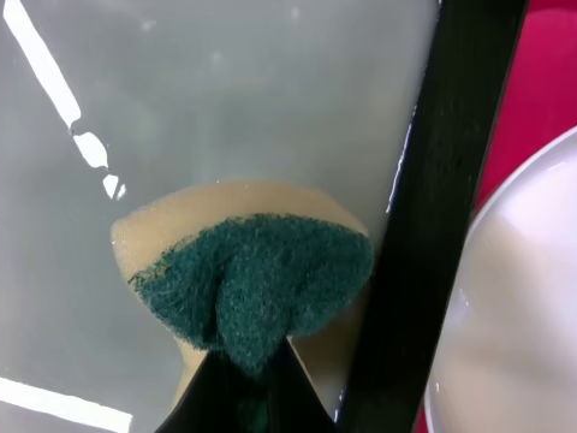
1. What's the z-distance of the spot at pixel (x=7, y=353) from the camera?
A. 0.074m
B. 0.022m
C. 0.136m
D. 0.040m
C
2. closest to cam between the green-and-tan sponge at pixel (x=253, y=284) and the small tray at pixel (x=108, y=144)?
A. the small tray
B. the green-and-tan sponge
B
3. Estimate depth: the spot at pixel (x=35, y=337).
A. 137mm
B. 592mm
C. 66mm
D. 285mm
A
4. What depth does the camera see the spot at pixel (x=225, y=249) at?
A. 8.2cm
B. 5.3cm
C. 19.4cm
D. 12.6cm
A
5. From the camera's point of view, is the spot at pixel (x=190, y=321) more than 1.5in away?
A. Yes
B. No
A
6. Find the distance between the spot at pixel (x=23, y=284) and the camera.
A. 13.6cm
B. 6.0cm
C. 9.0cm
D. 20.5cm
A
